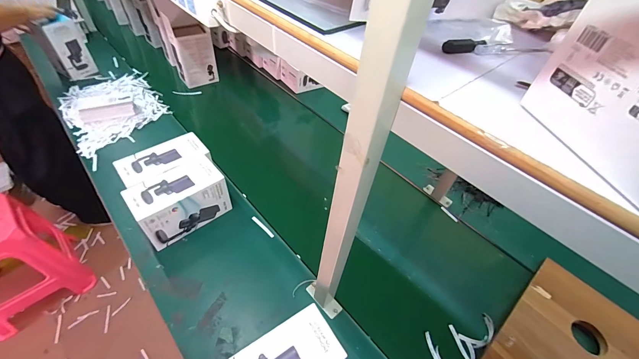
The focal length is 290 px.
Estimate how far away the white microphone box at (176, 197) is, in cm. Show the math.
Endpoints: (137, 223), (222, 174)
Physical size ≈ 28.5 cm
Size in pixels = √((222 − 137)² + (223 − 174)²) = 98 px
Depth = focal length × physical size ÷ size in pixels = 290 × 28.5 ÷ 98 = 84.3 cm
